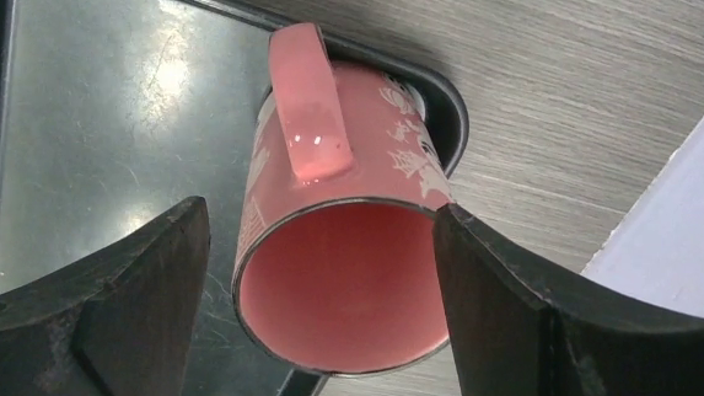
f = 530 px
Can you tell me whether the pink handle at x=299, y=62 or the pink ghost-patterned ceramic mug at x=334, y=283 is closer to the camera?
I'd say the pink handle.
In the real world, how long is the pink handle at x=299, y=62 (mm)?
My estimate is 49 millimetres.
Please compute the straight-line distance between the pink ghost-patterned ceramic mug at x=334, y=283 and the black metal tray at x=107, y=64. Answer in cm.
About 15.3 centimetres.
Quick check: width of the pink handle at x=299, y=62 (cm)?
Something like 1.9 centimetres.
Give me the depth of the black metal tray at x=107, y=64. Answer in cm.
I'd estimate 26.1 centimetres.
